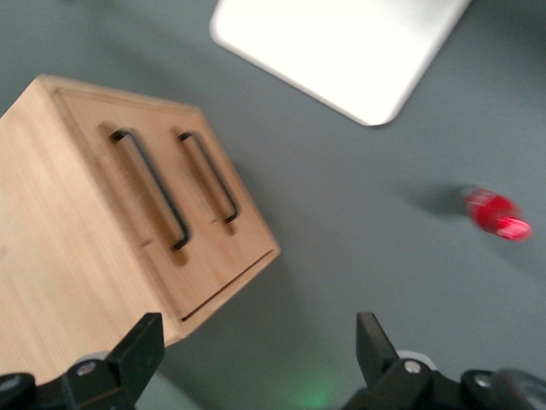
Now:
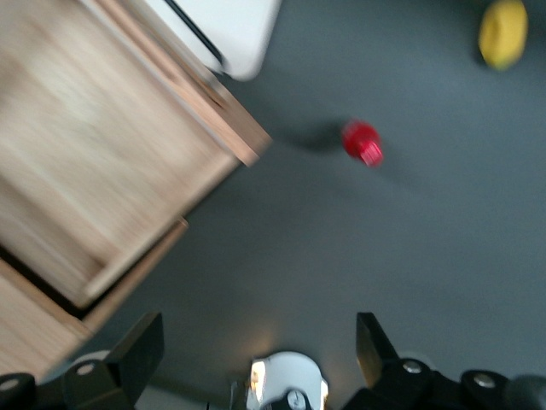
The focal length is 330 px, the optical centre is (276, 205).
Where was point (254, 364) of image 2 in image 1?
out of view
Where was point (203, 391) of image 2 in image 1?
out of view
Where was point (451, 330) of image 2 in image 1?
out of view
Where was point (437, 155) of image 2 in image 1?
out of view
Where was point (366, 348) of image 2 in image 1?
on the gripper
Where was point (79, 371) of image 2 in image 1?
on the gripper
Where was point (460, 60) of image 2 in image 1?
out of view
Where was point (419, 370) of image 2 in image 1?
on the gripper
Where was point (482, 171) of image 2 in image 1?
out of view
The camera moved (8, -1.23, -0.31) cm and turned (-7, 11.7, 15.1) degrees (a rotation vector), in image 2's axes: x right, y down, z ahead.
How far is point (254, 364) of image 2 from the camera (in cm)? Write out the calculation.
Same point in image 1: out of view, so can't triangulate
Estimated depth ~ 78.0 cm
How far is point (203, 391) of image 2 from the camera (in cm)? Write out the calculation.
Same point in image 1: out of view, so can't triangulate
Estimated depth ~ 83.1 cm
